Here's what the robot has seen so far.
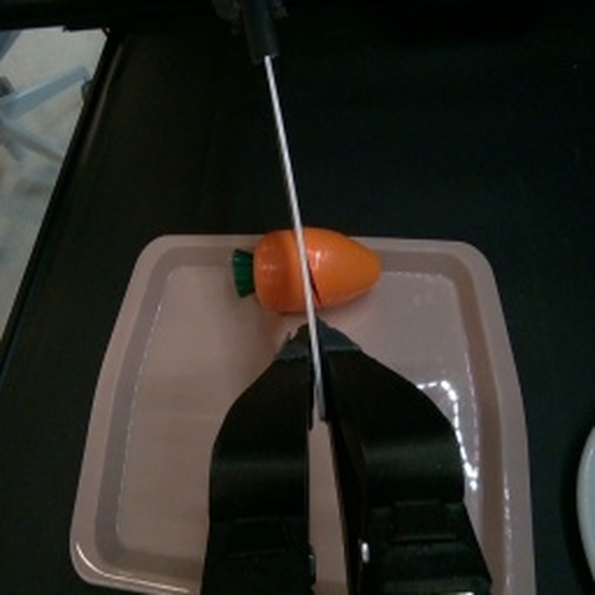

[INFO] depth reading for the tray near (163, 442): 20.9 cm
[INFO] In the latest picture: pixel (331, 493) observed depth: 19.3 cm
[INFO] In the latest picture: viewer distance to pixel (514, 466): 17.0 cm
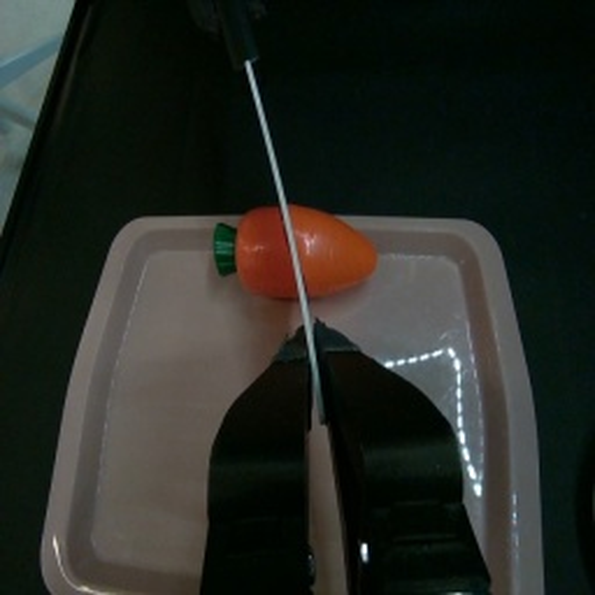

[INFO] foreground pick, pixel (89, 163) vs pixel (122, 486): pixel (122, 486)
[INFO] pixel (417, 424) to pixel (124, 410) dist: 17.3 cm
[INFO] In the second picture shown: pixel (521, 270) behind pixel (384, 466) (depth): 12.5 cm
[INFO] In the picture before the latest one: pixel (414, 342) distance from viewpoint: 21.3 cm
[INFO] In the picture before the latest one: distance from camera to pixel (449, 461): 7.2 cm
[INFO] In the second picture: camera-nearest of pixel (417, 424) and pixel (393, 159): pixel (417, 424)
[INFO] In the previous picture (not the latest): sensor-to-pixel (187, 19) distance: 37.5 cm
